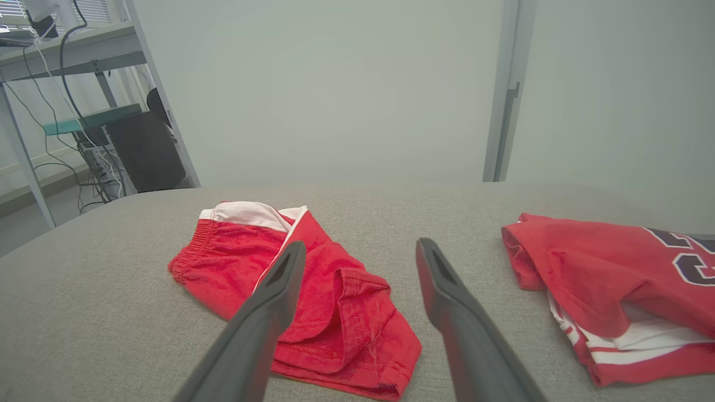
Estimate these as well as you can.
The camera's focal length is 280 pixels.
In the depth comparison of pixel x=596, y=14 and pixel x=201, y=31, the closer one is pixel x=596, y=14.
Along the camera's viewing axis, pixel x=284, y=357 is 21.6cm out.
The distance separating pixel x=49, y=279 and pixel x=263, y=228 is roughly 30.5cm.
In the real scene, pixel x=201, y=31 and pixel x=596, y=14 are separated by 96.7cm, point to point.
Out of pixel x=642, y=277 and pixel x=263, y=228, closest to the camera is pixel x=642, y=277.
